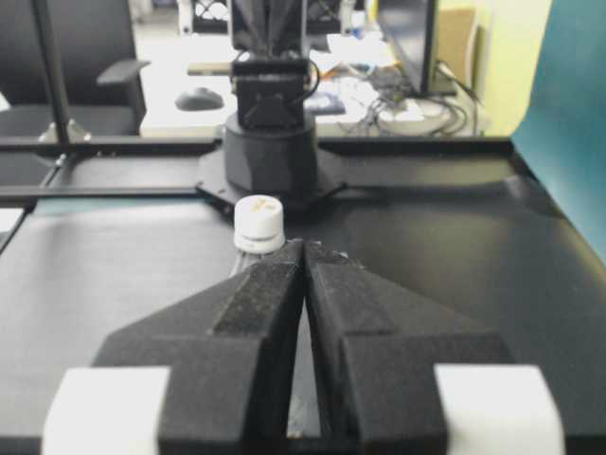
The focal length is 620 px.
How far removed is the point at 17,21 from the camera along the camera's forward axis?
118.1 cm

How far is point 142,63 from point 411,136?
23.97 inches

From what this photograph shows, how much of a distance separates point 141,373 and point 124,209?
649mm

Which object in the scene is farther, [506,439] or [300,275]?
[300,275]

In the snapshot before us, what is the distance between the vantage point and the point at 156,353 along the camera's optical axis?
8.1cm

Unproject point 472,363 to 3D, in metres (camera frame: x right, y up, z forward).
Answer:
(0.022, -0.017, 0.080)

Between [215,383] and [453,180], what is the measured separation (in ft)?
2.392

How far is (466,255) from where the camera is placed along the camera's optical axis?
0.632 metres

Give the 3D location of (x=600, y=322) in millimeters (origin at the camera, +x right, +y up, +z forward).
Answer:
(267, -77, 545)

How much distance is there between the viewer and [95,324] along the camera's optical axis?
544 mm

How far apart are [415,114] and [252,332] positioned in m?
0.936

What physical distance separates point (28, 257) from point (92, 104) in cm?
72.6

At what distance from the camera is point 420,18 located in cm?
88.1

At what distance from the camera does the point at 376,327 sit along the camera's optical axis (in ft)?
0.302

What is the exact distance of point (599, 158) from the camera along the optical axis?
61.4cm

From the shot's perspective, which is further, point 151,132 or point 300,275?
point 151,132

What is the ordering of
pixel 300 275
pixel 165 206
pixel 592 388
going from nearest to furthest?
pixel 300 275 → pixel 592 388 → pixel 165 206

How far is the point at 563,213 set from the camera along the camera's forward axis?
0.698 meters

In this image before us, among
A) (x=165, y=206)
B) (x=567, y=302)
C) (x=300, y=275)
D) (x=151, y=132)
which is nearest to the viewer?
(x=300, y=275)

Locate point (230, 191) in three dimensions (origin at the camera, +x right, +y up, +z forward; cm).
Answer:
(-7.6, 5.0, 68.1)

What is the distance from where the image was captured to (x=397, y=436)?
0.075 m

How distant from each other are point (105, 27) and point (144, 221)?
667 mm

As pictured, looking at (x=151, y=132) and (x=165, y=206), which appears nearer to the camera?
(x=165, y=206)
